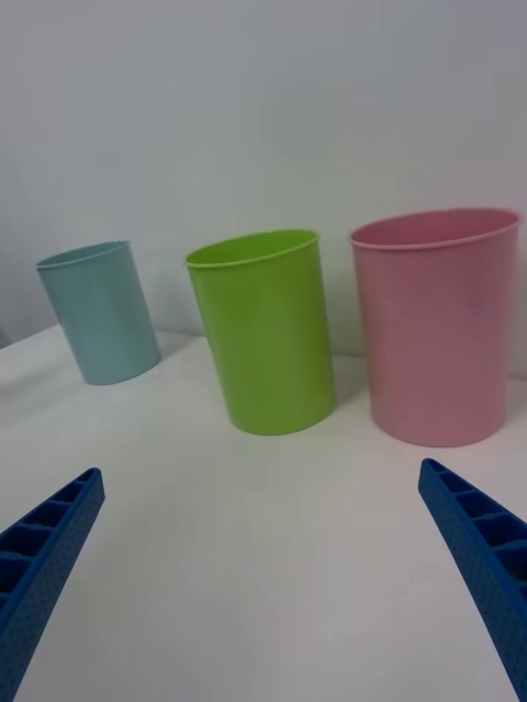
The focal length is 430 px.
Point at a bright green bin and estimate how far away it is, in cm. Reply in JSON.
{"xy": [264, 315], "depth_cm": 44.0}
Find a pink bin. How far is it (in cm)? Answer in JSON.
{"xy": [436, 310], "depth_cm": 36.6}
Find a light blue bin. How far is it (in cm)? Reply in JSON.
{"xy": [101, 303], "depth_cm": 65.7}
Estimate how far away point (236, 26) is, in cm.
51.0
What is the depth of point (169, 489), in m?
0.467
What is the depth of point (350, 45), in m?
0.452
